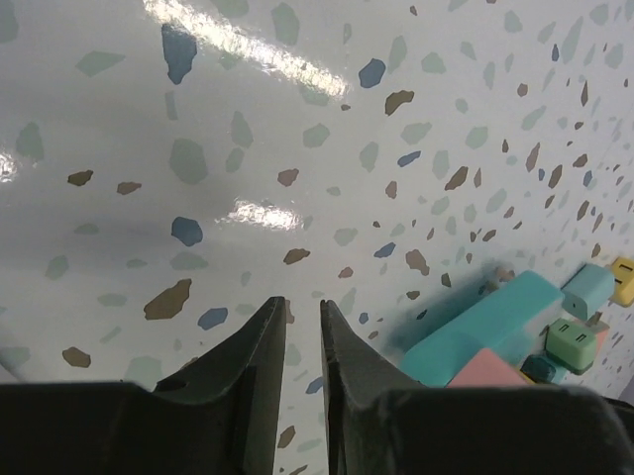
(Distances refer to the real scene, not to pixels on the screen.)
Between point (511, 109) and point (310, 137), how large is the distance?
143 millimetres

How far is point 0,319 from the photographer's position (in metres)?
0.150

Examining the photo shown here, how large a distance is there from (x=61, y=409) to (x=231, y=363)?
5.4cm

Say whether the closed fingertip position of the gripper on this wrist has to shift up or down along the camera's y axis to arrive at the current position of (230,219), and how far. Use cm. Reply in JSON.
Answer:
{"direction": "up", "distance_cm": 3.4}

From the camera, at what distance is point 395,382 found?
0.074 metres

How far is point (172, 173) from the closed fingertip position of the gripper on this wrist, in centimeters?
7.6

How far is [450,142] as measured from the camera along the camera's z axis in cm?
22.8

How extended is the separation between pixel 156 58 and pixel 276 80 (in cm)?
4.8

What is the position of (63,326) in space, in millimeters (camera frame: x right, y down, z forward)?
(-111, 36, 163)

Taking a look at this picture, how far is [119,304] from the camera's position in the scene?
0.171 metres

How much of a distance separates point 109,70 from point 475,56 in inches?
7.13

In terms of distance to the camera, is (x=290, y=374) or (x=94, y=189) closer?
(x=94, y=189)

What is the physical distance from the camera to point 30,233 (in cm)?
14.3

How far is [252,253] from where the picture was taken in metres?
0.194

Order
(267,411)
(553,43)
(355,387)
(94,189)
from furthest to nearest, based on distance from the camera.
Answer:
(553,43), (94,189), (267,411), (355,387)

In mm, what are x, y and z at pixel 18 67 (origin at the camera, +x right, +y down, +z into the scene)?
(-98, -56, 123)

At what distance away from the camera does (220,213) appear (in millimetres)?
177

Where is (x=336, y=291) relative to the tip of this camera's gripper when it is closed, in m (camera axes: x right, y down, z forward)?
(0.016, 0.006, 0.086)

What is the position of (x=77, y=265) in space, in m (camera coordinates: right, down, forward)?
(-0.100, 0.010, 0.156)

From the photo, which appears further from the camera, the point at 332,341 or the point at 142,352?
the point at 142,352

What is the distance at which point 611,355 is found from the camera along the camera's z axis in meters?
0.570

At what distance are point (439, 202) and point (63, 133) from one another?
200mm

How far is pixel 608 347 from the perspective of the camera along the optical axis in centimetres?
54.8

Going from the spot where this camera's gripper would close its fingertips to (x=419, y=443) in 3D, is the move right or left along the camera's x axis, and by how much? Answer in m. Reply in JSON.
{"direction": "right", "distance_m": 0.016}

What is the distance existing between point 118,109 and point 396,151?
136 mm

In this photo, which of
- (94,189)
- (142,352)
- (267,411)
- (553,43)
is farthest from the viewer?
(553,43)
